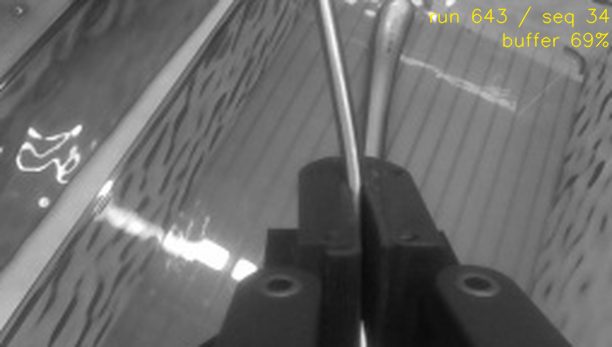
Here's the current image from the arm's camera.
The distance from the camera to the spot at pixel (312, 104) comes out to 25 cm.
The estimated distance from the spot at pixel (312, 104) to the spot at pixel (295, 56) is 3 cm.
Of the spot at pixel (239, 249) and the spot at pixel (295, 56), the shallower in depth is the spot at pixel (239, 249).
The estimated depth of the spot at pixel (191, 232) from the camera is 22 cm.
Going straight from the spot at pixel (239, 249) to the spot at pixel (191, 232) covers 2 cm.
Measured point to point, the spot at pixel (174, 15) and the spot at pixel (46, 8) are 7 cm apart.
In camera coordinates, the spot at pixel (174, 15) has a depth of 23 cm.
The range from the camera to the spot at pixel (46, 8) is 25 cm.
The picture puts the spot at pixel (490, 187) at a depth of 25 cm.
